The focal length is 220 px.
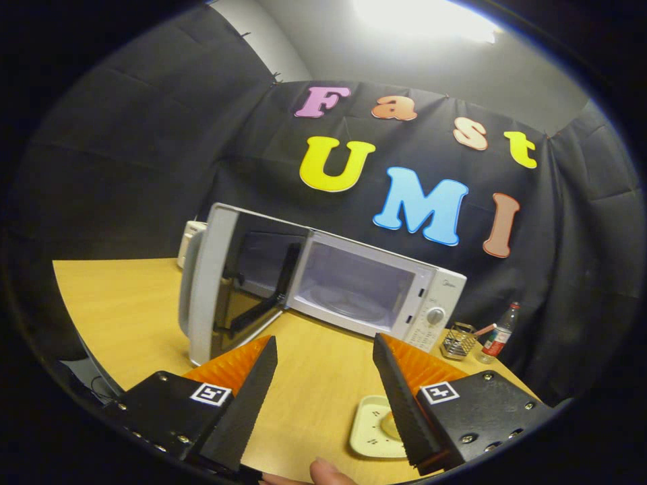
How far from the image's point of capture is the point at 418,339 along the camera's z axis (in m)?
0.407

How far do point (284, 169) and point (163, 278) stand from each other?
27.64 inches

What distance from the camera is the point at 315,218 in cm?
86.4

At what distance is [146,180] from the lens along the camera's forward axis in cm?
63.4

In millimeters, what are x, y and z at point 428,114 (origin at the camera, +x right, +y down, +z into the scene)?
(501, -714, 800)

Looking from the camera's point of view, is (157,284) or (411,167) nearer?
(157,284)

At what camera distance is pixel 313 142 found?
90.7 centimetres

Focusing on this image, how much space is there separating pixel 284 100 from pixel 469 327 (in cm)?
144.6

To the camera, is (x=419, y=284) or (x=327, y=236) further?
(x=327, y=236)

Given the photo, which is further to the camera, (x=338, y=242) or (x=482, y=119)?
(x=482, y=119)

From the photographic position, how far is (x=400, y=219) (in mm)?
778

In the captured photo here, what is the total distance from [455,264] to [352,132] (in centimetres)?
77.0

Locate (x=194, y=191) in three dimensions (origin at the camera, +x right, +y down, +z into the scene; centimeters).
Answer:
(-61.8, -28.6, 90.6)

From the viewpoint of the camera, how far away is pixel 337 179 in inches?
33.72

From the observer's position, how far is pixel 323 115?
92.7cm

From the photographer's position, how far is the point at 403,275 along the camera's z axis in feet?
1.511

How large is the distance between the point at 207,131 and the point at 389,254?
100.5cm

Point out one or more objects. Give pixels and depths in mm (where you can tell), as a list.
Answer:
- bench [118, 316]
- wire holder [457, 341]
- bottle [499, 335]: 393 mm
- plate [369, 428]
- microwave door [226, 285]
